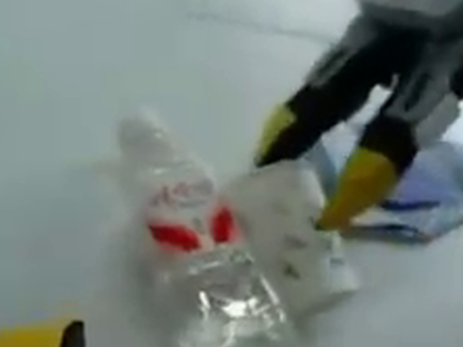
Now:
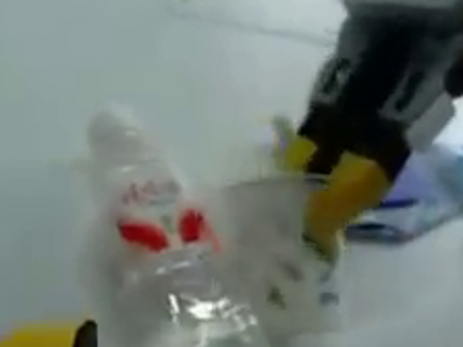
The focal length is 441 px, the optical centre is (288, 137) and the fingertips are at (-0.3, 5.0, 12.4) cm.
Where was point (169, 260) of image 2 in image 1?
[200, 261]
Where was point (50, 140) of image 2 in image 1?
[74, 142]
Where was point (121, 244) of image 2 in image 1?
[152, 244]
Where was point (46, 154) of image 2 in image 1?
[70, 156]
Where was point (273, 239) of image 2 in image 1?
[291, 238]
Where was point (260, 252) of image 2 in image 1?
[287, 252]
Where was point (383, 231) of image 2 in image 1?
[404, 232]
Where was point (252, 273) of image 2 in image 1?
[279, 272]
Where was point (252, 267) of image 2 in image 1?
[280, 267]
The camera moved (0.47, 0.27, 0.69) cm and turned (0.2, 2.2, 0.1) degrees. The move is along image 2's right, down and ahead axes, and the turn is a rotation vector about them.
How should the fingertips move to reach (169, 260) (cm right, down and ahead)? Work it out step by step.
Match in image 1: (200, 261)
Lens distortion: too large to triangulate
Depth ≈ 19.5 cm
Right of the camera ≈ -5.6 cm
Down from the camera ≈ 5.8 cm
From the fingertips = (right, down, depth) - fingertips = (-5.6, 5.8, 19.5) - (-0.3, 5.0, 12.4) = (-5.3, 0.8, 7.1) cm
Between the fingers? no
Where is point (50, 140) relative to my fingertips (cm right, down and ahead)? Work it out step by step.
Match in image 1: (74, 142)
Lens distortion: too large to triangulate
Depth ≈ 27.3 cm
Right of the camera ≈ -16.5 cm
Down from the camera ≈ 0.2 cm
From the fingertips = (right, down, depth) - fingertips = (-16.5, 0.2, 27.3) - (-0.3, 5.0, 12.4) = (-16.2, -4.8, 14.9) cm
Between the fingers? no
